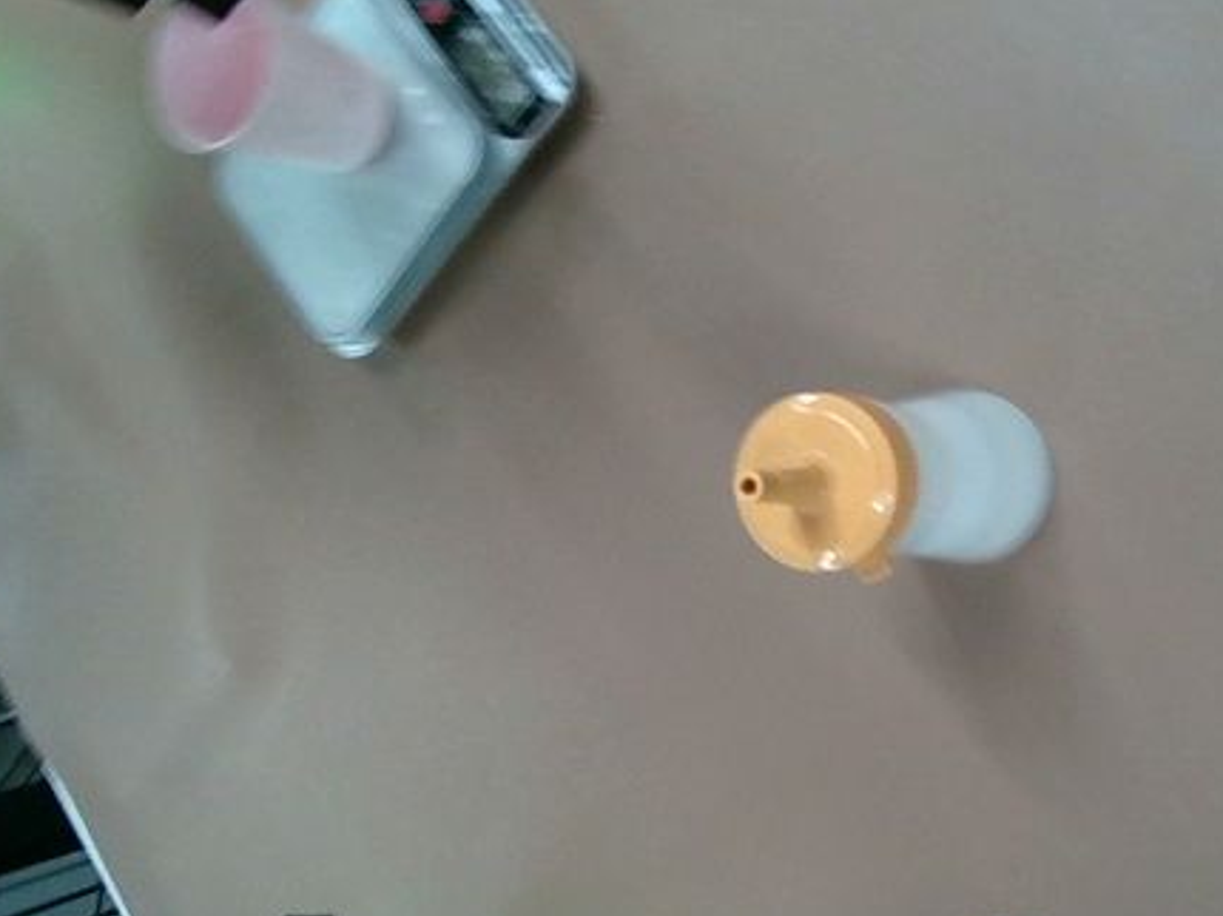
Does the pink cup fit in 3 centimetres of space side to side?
No
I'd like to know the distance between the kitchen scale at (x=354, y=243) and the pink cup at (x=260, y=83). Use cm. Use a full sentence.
The kitchen scale at (x=354, y=243) and the pink cup at (x=260, y=83) are 9.9 centimetres apart.
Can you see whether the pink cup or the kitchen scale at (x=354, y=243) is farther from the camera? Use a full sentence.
Between the pink cup and the kitchen scale at (x=354, y=243), the more distant from the lens is the kitchen scale.
